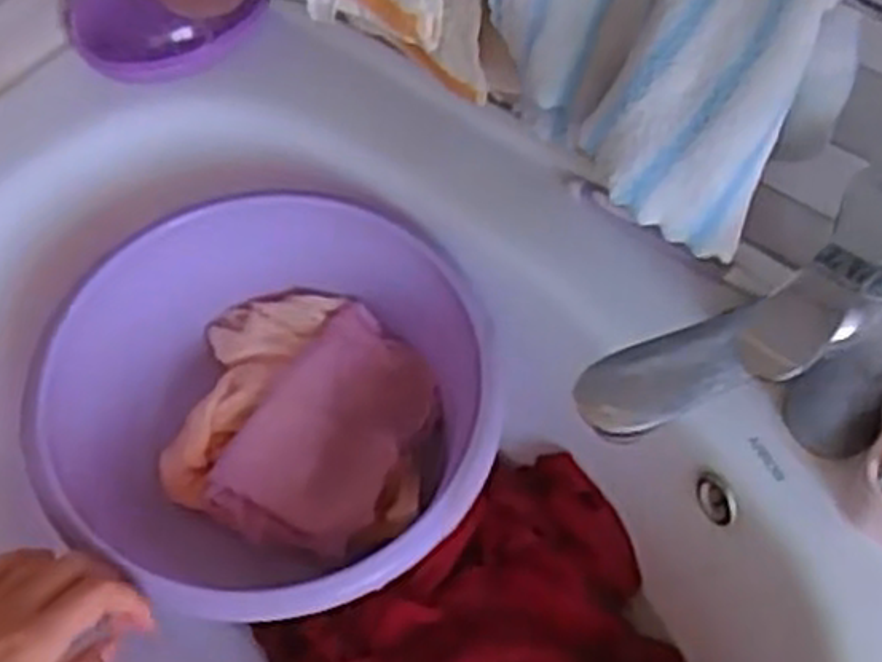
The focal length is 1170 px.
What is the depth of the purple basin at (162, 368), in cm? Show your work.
Edge pixels: (23, 407), (502, 410)
Actual span: about 27.8 cm
Apparent span = sqrt((502 - 23)^2 + (410 - 407)^2) = 479 px
Distance = focal length * actual span / apparent span = 1170 * 27.8 / 479 = 67.9 cm
